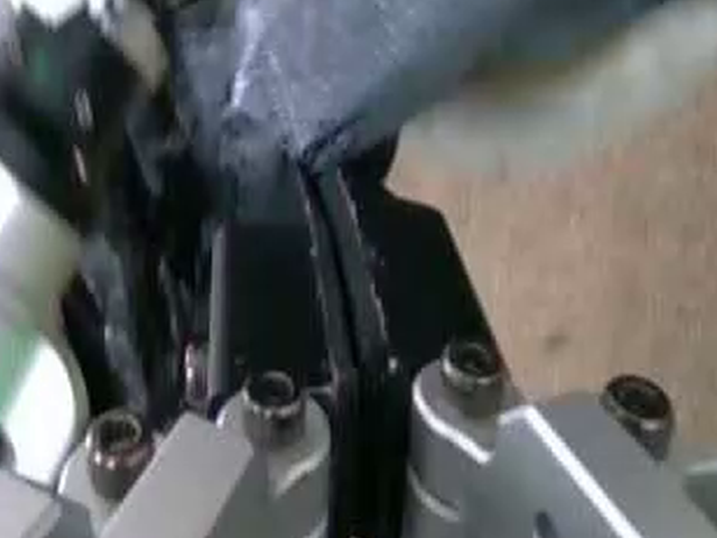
the depth at the spot at pixel (x=138, y=287)? Use a full sentence. -> The range from the camera to the spot at pixel (x=138, y=287) is 0.832 metres.
Find out if the spot at pixel (x=131, y=269) is farther than 0.5 metres from the camera
Reply YES or NO. -> YES.
I'd like to know the distance between the spot at pixel (x=701, y=208) and the spot at pixel (x=680, y=178). Use a full sentence. -> The segment joining the spot at pixel (x=701, y=208) and the spot at pixel (x=680, y=178) has a length of 0.026 metres.
How far from the camera would you say the spot at pixel (x=680, y=178) is? Use a full sentence. -> The spot at pixel (x=680, y=178) lies at roughly 0.623 metres from the camera.
How far does the camera sit from the spot at pixel (x=690, y=289)? Answer in a sentence. -> The distance between the camera and the spot at pixel (x=690, y=289) comes out to 0.593 metres.
how far between the spot at pixel (x=138, y=287) and the spot at pixel (x=690, y=289)
Use a full sentence. -> The vector from the spot at pixel (x=138, y=287) to the spot at pixel (x=690, y=289) has a length of 0.540 metres.
In this photo, does the spot at pixel (x=690, y=217) lie less than 0.3 metres from the point the shot was taken from? Reply YES or NO. -> NO.
Work out how far the spot at pixel (x=701, y=208) is from the camera's viewpoint. Use a full sentence. -> From the look of it, the spot at pixel (x=701, y=208) is 0.605 metres from the camera.
